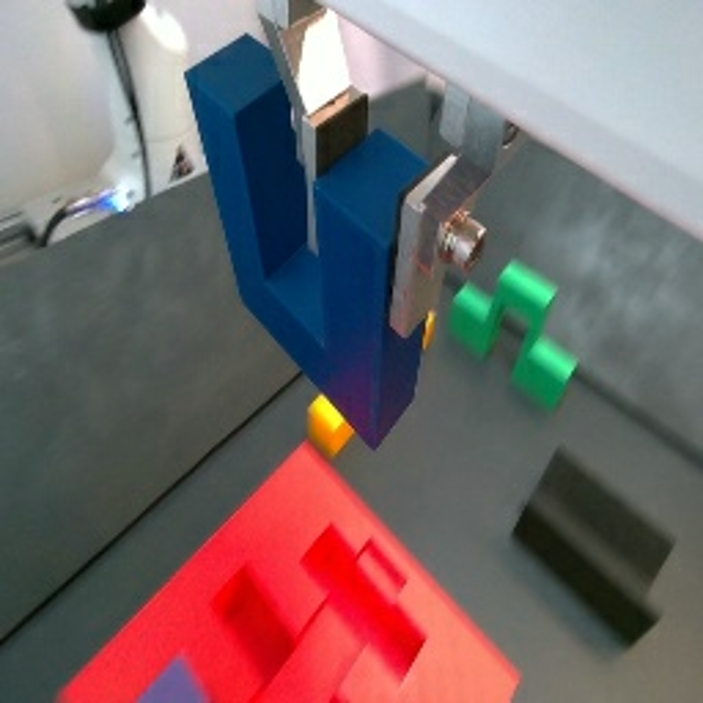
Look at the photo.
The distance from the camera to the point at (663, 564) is 40.9 centimeters.
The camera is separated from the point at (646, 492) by 48.0 centimeters.
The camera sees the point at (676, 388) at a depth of 52.4 centimeters.
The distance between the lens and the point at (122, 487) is 40.7 centimeters.
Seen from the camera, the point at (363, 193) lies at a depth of 12.9 centimeters.
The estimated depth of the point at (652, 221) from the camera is 55.5 centimeters.
